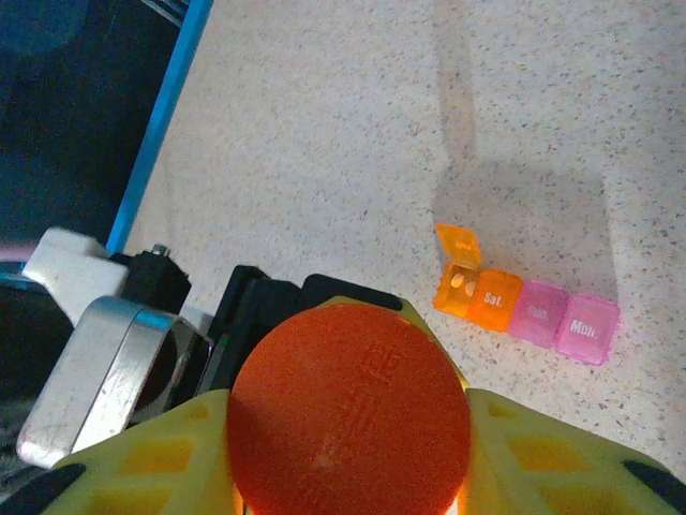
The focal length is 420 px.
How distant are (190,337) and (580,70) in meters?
0.325

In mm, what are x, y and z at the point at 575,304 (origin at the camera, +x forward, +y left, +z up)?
(257, -142, -26)

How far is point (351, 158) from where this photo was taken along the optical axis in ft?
1.342

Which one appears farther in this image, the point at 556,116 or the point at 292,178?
the point at 292,178

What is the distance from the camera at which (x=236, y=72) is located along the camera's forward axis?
54.5 centimetres

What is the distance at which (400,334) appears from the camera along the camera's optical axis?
0.083 m

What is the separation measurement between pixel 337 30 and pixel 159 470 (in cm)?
47.8

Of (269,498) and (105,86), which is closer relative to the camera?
(269,498)

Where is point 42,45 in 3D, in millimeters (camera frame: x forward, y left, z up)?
(548, 398, 285)

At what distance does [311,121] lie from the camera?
0.449 m

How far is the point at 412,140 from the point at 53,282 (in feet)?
1.031

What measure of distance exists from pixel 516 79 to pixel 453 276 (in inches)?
6.43

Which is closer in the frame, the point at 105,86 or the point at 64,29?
the point at 64,29

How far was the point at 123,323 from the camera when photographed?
10.3 centimetres

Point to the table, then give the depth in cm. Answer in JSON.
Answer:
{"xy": [322, 108], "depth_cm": 44.4}

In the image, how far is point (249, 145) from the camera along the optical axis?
1.647ft

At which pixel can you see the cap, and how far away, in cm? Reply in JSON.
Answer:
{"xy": [347, 402], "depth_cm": 7.9}

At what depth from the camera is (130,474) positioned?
0.200ft

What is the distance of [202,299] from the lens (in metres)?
0.500
